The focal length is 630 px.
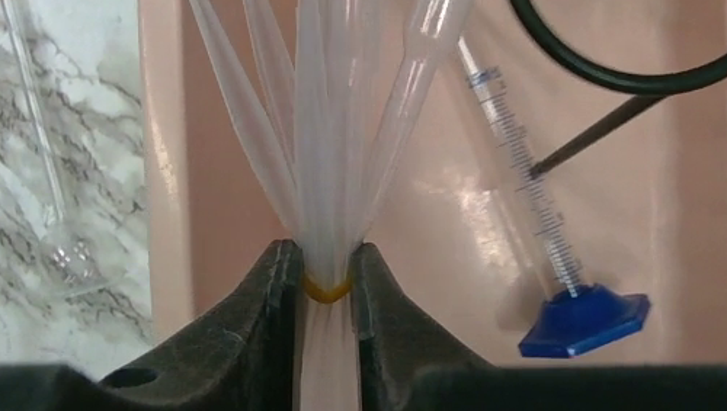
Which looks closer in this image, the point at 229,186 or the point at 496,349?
the point at 229,186

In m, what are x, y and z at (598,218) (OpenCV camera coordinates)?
(0.106, 0.006, 0.289)

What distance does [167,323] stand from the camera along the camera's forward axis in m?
0.156

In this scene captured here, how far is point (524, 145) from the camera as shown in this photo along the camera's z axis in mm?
287

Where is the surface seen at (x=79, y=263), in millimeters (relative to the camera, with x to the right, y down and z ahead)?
(-137, 28, 303)

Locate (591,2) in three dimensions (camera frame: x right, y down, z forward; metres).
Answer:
(0.102, -0.092, 0.280)

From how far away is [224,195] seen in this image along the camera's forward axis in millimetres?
169

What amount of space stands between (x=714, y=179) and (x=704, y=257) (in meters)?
0.034

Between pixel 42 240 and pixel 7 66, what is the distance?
0.281 ft

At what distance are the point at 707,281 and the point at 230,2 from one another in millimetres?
220

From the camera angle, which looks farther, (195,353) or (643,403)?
(195,353)

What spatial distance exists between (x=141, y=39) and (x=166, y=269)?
56 millimetres

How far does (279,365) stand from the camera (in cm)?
10.0

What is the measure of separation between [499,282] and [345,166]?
0.165 meters

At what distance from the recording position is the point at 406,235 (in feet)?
0.955

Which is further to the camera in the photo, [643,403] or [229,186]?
[229,186]

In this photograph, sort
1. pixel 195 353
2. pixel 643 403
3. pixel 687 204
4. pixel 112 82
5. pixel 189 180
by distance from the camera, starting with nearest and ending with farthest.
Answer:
pixel 643 403 < pixel 195 353 < pixel 189 180 < pixel 687 204 < pixel 112 82

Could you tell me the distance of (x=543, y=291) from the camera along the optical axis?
0.292 m

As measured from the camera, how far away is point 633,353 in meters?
0.291

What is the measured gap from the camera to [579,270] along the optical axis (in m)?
0.280

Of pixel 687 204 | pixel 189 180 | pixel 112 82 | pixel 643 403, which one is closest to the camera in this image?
pixel 643 403

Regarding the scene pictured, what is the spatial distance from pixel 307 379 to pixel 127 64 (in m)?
0.214

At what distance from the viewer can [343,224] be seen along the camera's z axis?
0.142m
